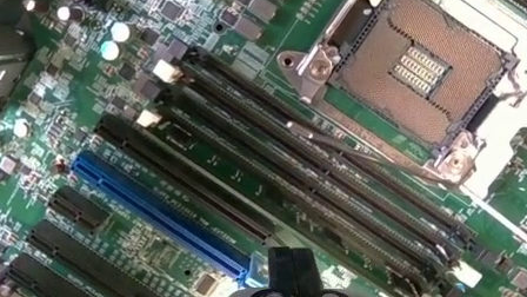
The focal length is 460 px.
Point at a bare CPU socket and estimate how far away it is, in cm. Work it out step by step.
Location: (419, 63)
Opposite edges: (362, 29), (479, 107)
Apparent span = √((479 - 362)² + (107 - 29)²) = 141 px
Actual span ≈ 5.9 cm
Depth = focal length · actual span / apparent span = 460 · 5.9 / 141 = 19.2 cm
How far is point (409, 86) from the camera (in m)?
0.20
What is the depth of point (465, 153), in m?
0.19
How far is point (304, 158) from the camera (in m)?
0.20
